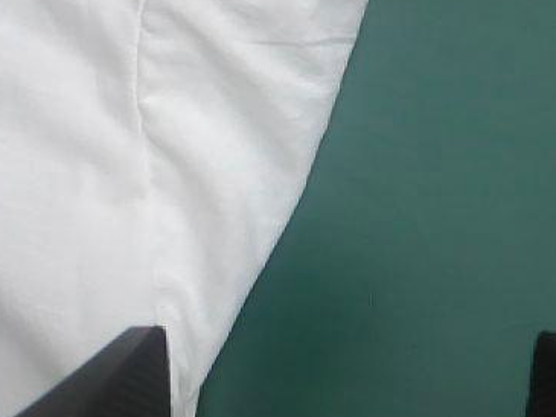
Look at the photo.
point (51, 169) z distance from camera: 11.2 in
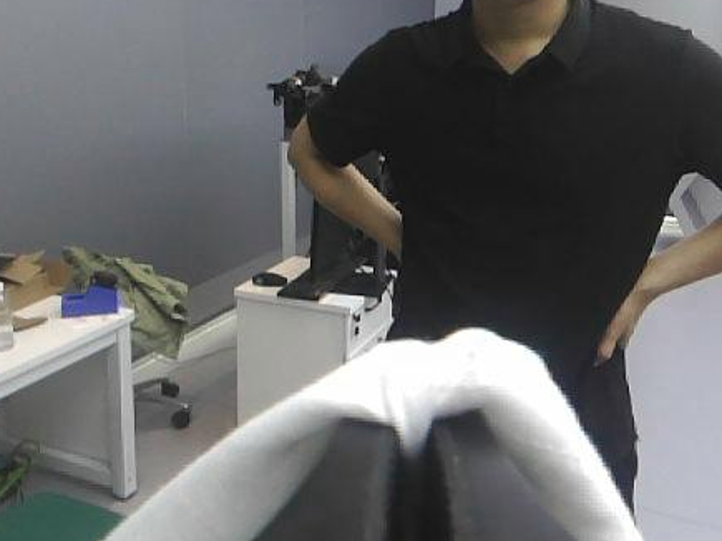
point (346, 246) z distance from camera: 102.1 in
